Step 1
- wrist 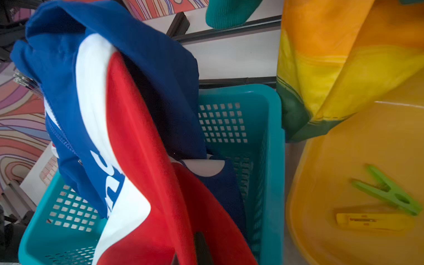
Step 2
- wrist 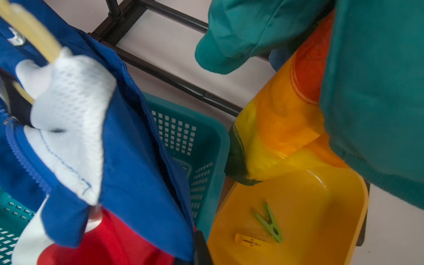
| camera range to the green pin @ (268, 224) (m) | 0.309 |
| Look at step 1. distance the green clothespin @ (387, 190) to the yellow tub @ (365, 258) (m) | 0.076 |
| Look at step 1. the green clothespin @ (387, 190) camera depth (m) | 0.237 |
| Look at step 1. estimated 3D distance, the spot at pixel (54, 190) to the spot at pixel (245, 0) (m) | 0.375 |
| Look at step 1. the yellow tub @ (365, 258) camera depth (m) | 0.214 |
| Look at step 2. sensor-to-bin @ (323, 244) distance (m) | 0.299 |
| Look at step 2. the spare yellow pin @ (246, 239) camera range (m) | 0.296 |
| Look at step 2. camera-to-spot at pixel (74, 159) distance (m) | 0.071 |
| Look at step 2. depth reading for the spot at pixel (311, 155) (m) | 0.201 |
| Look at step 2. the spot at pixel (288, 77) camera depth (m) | 0.143 |
